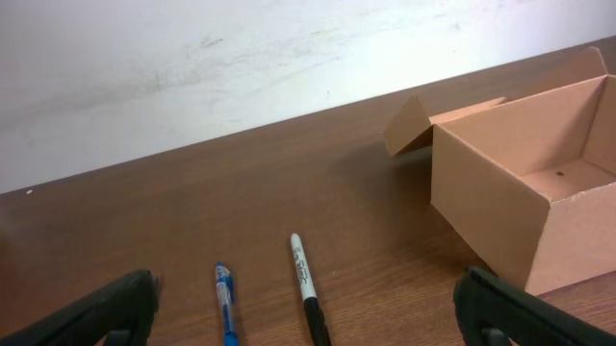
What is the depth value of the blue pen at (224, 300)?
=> 29.2 centimetres
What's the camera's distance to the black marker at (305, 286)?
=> 28.4 centimetres
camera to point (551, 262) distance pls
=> 22.1 centimetres
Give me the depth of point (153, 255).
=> 37.1 centimetres
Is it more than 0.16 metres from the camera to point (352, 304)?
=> yes
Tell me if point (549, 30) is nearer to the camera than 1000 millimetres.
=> yes
